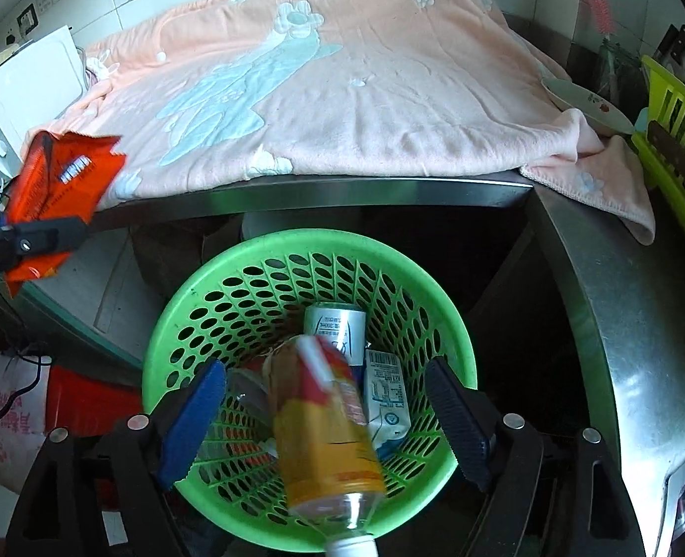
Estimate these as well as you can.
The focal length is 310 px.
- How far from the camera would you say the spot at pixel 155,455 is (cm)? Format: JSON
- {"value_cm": 5.9}
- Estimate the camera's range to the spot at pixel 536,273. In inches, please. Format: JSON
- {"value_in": 11.5}
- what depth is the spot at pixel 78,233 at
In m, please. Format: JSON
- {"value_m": 0.112}
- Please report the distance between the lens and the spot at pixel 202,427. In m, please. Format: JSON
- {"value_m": 0.085}
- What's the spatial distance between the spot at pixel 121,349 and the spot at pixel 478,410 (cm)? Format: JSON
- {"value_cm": 88.2}
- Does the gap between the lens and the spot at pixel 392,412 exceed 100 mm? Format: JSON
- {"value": true}
